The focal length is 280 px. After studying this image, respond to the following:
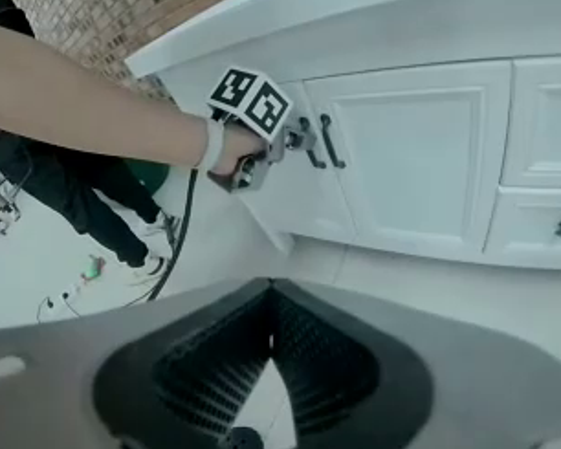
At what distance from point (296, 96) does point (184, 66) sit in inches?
9.24

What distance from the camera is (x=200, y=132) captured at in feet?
1.002

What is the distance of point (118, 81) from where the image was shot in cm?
137.4

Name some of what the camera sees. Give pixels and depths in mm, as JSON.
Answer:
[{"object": "cabinet doors", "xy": [417, 151], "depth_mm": 410}]

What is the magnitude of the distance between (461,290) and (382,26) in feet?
2.339

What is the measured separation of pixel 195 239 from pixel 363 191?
36.22 inches

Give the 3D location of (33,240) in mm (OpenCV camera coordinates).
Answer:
(-1863, 248, 1758)

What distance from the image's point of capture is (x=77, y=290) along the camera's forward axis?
1307mm

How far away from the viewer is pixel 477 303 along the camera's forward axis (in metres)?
0.672

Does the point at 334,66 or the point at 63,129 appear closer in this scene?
the point at 63,129

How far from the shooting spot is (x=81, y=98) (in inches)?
7.99

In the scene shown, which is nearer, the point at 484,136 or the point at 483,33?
the point at 483,33

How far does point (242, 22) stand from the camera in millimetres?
292

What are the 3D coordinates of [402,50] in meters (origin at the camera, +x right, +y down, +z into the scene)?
(0.157, -0.207, 0.283)

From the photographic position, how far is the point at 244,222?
3.938 ft

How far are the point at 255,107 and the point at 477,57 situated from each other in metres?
0.279

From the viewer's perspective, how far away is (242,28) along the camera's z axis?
29.9cm

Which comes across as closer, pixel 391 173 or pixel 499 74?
pixel 499 74
